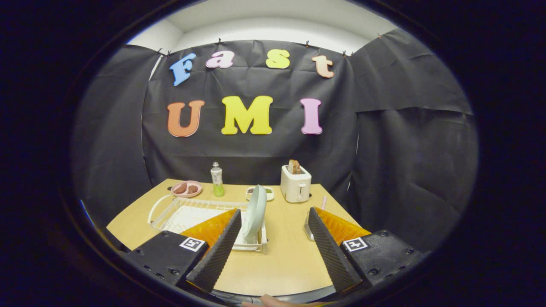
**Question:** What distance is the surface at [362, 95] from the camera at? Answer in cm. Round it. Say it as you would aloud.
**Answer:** Eighty-three centimetres

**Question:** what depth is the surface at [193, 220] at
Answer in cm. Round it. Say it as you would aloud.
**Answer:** Forty-three centimetres

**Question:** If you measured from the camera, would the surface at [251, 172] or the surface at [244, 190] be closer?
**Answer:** The surface at [244, 190]

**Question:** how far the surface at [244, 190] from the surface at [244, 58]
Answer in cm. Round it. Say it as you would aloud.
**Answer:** One hundred eleven centimetres

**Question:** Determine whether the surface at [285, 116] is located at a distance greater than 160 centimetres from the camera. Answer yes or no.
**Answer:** No

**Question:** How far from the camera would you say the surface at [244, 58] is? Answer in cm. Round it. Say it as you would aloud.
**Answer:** Seventy-six centimetres

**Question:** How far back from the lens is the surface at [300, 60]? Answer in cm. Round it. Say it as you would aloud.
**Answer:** Eighty-four centimetres

